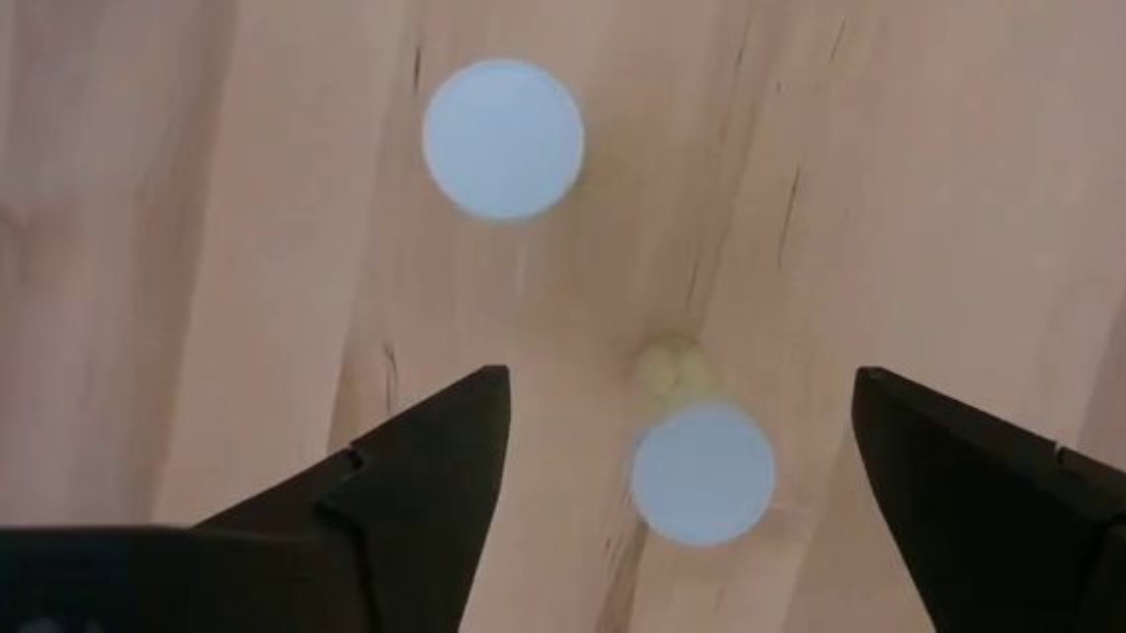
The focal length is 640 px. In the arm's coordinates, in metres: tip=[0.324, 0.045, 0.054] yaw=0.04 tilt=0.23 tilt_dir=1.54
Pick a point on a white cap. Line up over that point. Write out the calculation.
White cap: at (503, 131)
Where the gripper would land: (665, 316)
Gap right in the picture ≈ -0.031 m
Gap up in the picture ≈ 0.043 m
Picture right, in the arm's axes = (cos(yaw), sin(yaw)) = (cos(0.04), sin(0.04)) = (0.999, 0.040)
Picture up, in the arm's axes = (-sin(yaw), cos(yaw)) = (-0.040, 0.999)
Move = gap right × picture right + gap up × picture up = -0.031 × (0.999, 0.040) + 0.043 × (-0.040, 0.999) = (-0.033, 0.042) m
Goal = tip + move = (0.324, 0.045) + (-0.033, 0.042) = (0.291, 0.087) m
Distance to move = √((-0.033)² + 0.042²) = 0.053 m
Lined up to begin with (within 0.02 m)? 0.053 ≥ 0.02, so no
